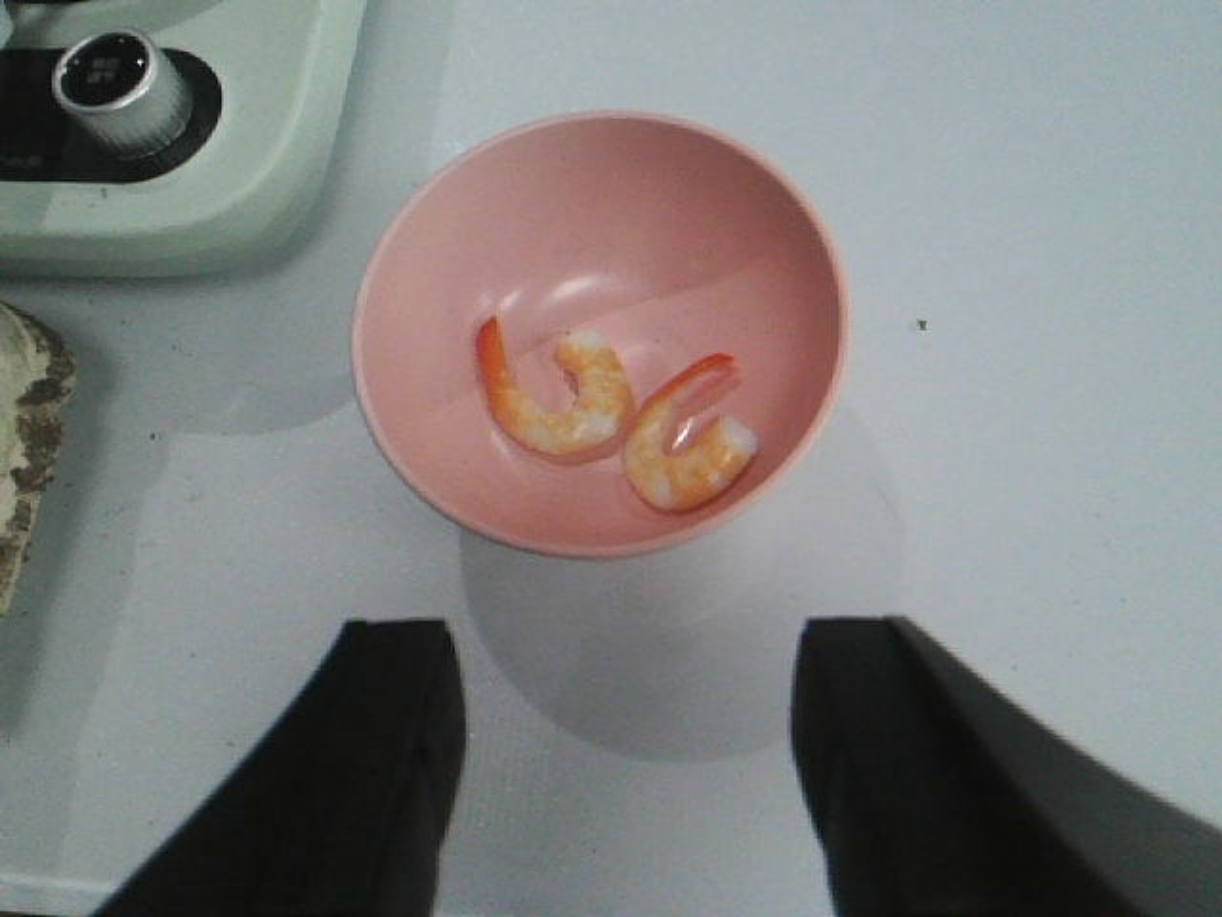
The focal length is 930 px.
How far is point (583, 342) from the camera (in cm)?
30.7
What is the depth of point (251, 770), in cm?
8.2
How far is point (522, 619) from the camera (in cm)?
28.7
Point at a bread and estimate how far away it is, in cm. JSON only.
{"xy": [35, 362], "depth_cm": 28.6}
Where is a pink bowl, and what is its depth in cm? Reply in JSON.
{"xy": [634, 228], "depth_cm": 30.7}
